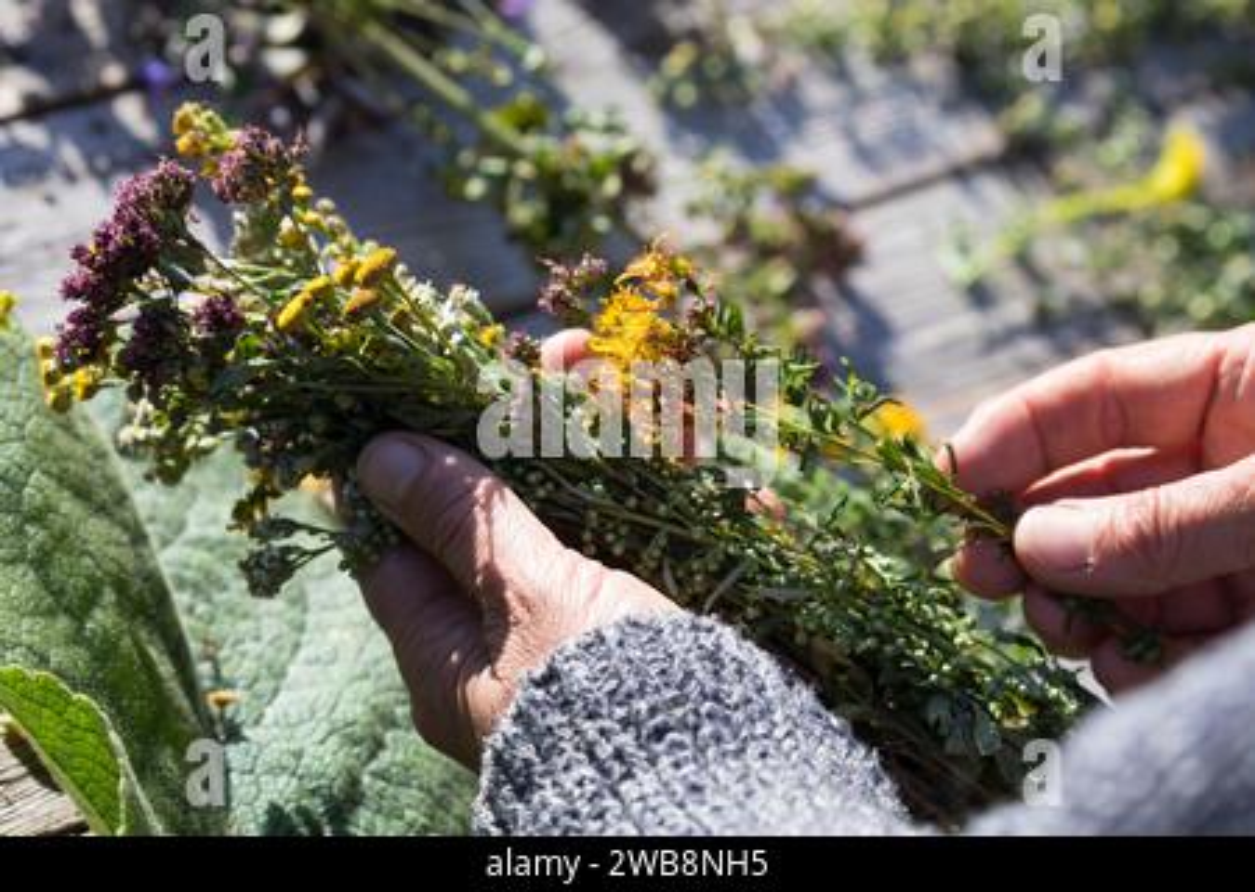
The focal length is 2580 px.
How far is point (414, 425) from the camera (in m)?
0.77
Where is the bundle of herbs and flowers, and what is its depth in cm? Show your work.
Location: (450, 366)
Endpoints: (90, 241), (1086, 701)
Apparent span = sqrt((1086 - 90)^2 + (701 - 241)^2) = 1097 px
Physical span ≈ 32.4 cm
Distance = focal length * physical span / apparent span = 2580 * 32.4 / 1097 = 76.2 cm
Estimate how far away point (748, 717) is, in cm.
69.4
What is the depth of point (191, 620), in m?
0.85
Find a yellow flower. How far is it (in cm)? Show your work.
Location: (631, 330)
Endpoints: (595, 321), (676, 341)
Apparent span = sqrt((676 - 595)^2 + (341 - 321)^2) = 83 px
Physical span ≈ 2.4 cm
Distance = focal length * physical span / apparent span = 2580 * 2.4 / 83 = 74.6 cm
